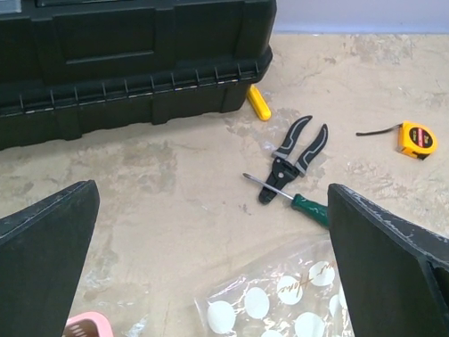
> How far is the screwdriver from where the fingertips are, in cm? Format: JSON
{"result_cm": 38.6}
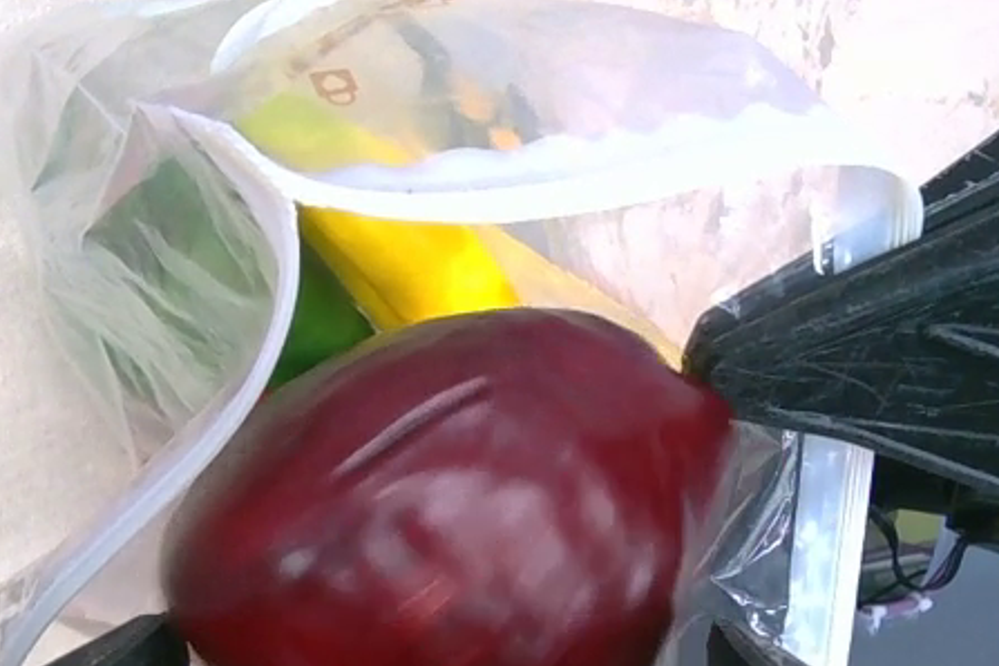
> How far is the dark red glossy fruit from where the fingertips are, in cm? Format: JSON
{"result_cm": 2.9}
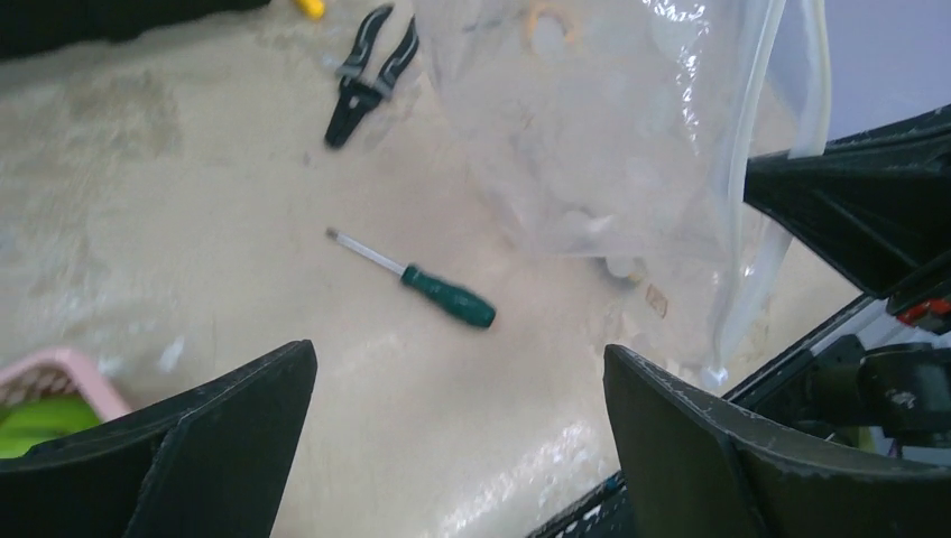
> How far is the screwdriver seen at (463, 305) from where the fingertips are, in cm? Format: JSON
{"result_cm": 26.2}
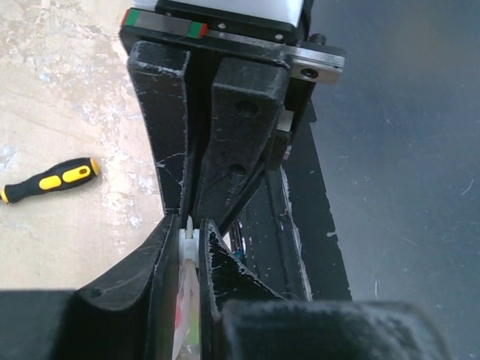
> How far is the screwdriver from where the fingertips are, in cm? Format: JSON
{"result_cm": 26.4}
